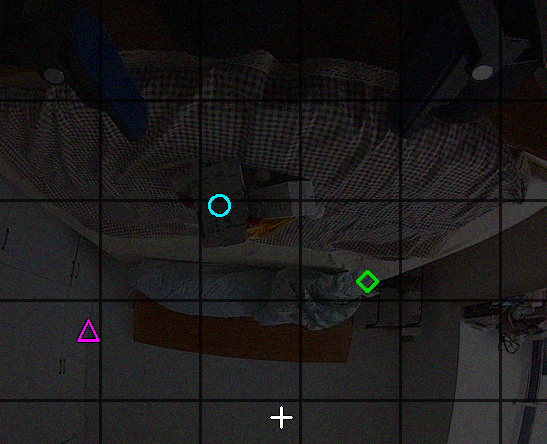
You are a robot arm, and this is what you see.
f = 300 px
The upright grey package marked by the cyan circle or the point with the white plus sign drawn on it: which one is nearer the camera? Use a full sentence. Looking at the upright grey package marked by the cyan circle and the point with the white plus sign drawn on it, what sits nearer the lens is the upright grey package marked by the cyan circle.
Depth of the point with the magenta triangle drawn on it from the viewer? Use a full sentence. From the look of it, the point with the magenta triangle drawn on it is 6.8 ft from the camera.
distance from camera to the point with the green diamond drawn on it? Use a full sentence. From the look of it, the point with the green diamond drawn on it is 5.2 ft from the camera.
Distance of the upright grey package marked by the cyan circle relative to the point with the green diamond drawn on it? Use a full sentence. Measured in 3D, the distance from the point with the green diamond drawn on it to the upright grey package marked by the cyan circle is 4.1 ft.
